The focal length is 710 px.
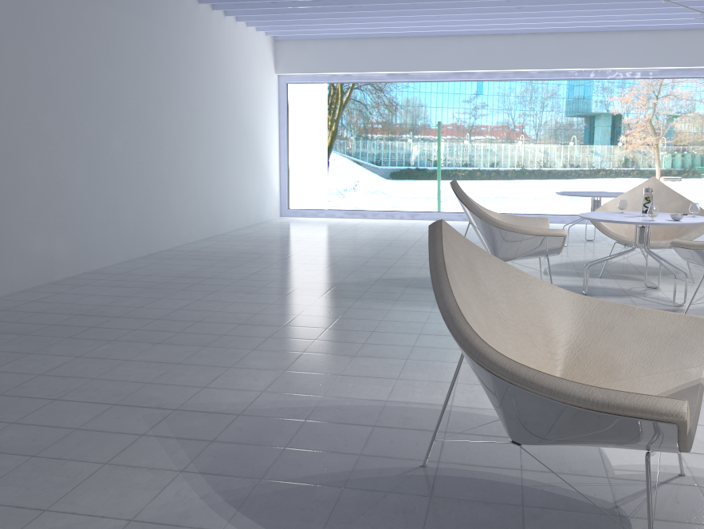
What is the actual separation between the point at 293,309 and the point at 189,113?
12.4 feet

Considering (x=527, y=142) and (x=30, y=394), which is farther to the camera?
(x=527, y=142)

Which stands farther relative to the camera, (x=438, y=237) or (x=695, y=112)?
(x=695, y=112)

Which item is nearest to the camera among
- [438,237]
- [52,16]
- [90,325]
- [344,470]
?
[438,237]

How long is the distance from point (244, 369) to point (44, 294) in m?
2.29

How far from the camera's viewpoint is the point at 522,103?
10961mm

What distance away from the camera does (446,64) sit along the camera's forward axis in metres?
9.40

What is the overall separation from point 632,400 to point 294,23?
804cm

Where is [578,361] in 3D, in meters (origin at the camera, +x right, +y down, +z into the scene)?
(0.68, 0.29, 2.12)

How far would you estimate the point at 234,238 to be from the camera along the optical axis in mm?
7810

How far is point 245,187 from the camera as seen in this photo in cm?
893

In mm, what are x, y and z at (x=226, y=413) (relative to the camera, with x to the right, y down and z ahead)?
(-459, 547, 2587)

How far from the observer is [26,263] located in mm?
4920

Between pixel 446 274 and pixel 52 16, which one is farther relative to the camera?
pixel 52 16

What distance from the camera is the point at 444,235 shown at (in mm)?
1976

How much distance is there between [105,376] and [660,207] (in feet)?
14.9

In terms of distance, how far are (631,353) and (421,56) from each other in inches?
314

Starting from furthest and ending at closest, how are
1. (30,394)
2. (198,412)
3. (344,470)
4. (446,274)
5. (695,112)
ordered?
(695,112), (30,394), (198,412), (344,470), (446,274)

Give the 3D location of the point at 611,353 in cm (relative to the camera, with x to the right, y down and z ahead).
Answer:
(78, 27, 211)

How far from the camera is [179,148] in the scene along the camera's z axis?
714 cm

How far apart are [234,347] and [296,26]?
21.4ft

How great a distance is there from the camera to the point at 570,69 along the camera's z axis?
9.08 m

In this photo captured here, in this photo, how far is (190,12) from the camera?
7.26 meters
